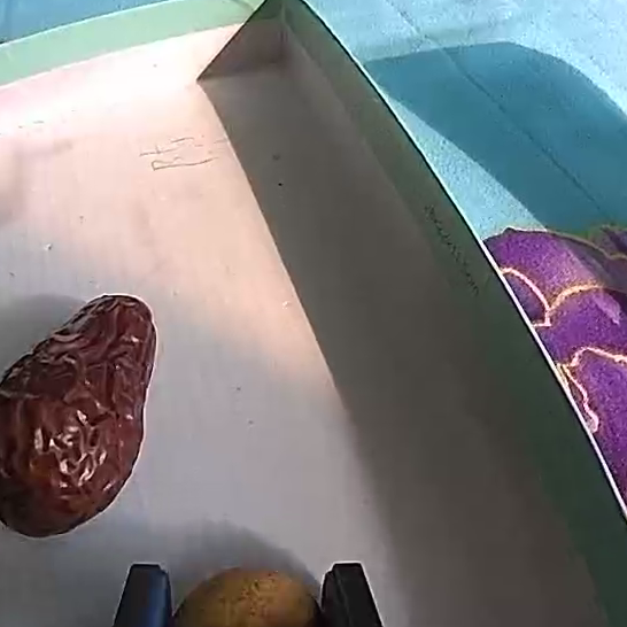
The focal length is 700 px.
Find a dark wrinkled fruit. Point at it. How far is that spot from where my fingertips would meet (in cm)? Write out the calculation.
Where the fingertips would meet: pixel (243, 598), depth ≈ 12.9 cm
Dark wrinkled fruit: pixel (46, 447), depth ≈ 12.2 cm
Ahead = object depth − fingertip depth = 12.2 − 12.9 = -0.7 cm
Right of the fingertips ≈ -3.5 cm
Down from the fingertips ≈ -2.9 cm
Straight-line distance = √(ahead² + right² + down²) = √((-0.7)² + (-3.5)² + (-2.9)²) = 4.6 cm
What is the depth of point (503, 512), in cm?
13.6
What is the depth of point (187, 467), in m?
0.15
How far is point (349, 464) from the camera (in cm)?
14.5
